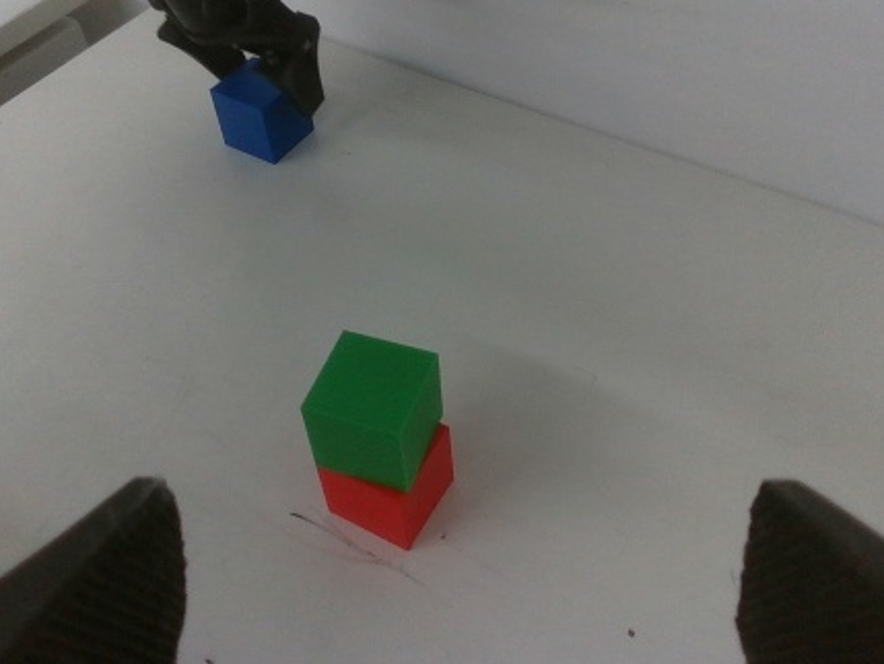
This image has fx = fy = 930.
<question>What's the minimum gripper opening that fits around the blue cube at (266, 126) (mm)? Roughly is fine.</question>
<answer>70</answer>
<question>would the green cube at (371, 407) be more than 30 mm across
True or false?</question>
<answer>True.</answer>
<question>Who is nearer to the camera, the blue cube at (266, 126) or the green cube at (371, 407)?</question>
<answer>green cube</answer>
